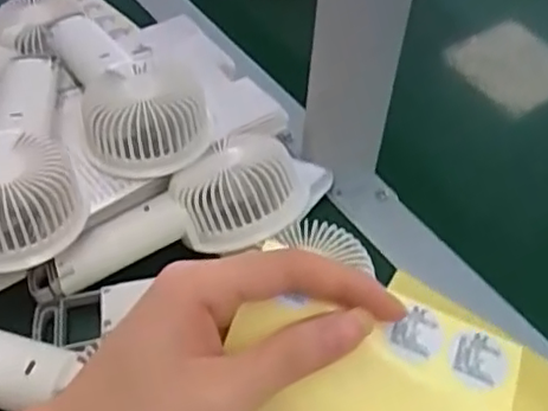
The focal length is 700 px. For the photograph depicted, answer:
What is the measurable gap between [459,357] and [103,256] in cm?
23.3

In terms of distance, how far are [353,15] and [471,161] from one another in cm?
40.7

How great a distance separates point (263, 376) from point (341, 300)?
43mm

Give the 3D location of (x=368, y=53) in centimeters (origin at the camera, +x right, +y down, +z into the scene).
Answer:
(6.1, -9.8, 45.1)

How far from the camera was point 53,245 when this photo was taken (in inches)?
16.07

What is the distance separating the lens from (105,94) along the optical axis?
0.458 meters

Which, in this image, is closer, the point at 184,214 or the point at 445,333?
the point at 445,333

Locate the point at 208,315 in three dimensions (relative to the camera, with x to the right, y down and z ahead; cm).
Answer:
(-2.5, 4.2, 26.9)

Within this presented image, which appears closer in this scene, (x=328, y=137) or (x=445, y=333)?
(x=445, y=333)

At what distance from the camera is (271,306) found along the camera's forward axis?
0.932ft

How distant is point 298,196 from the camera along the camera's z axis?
17.50 inches

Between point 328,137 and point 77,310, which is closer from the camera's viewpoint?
point 77,310

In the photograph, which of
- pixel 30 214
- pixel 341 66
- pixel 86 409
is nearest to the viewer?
pixel 86 409

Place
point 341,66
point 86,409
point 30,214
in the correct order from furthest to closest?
point 341,66 > point 30,214 > point 86,409

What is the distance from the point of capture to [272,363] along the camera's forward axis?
0.266m

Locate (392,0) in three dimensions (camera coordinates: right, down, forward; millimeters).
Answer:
(71, -122, 417)

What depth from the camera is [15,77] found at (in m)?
0.482

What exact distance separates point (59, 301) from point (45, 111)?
120mm

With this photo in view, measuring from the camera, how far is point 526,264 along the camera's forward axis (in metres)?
0.776

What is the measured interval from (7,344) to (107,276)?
2.73 inches

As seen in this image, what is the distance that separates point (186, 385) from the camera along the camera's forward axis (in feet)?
0.851

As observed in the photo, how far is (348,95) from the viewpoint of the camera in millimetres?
475

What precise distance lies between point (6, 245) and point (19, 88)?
131 mm
